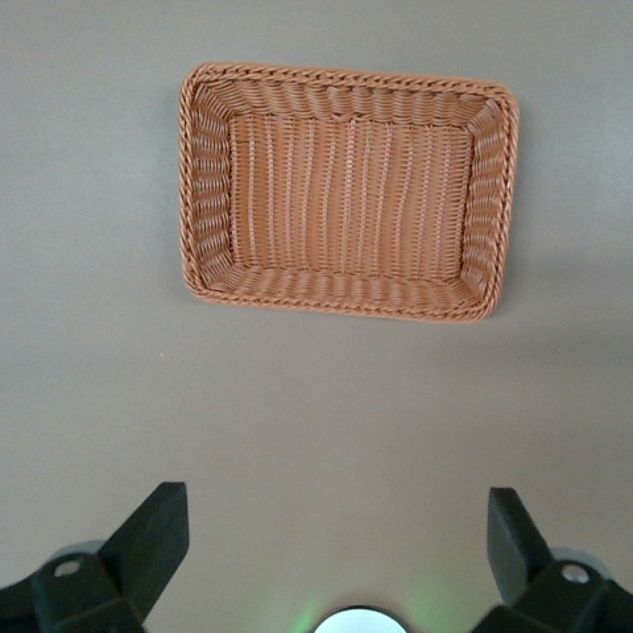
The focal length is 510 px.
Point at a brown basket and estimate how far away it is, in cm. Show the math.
Location: (350, 191)
Edges: (181, 180), (510, 204)
Size in the image = sqrt((510 - 181)^2 + (204 - 180)^2) = 330 px
Physical size: about 34.4 cm
Distance from the camera = focal length * physical size / size in the image = 510 * 34.4 / 330 = 53.2 cm
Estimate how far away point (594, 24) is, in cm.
54.6
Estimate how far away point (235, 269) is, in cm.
60.5
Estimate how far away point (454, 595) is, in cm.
70.5
